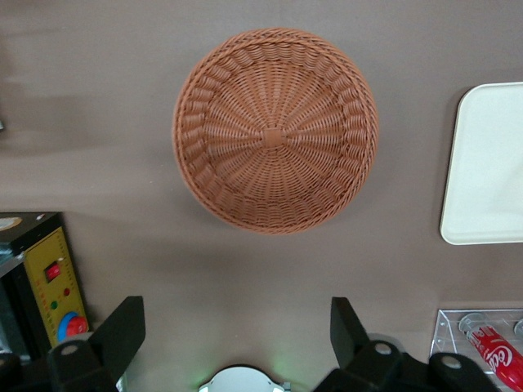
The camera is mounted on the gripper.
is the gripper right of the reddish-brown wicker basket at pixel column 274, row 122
no

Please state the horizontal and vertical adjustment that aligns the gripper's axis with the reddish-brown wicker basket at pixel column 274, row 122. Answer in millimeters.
Shift 31 mm right and 115 mm up.

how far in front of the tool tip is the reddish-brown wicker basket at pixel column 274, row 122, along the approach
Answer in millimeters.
348 mm from the fingertips.

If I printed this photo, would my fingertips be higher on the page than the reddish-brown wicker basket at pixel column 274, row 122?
No.

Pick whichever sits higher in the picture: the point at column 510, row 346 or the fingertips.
The fingertips are higher in the picture.

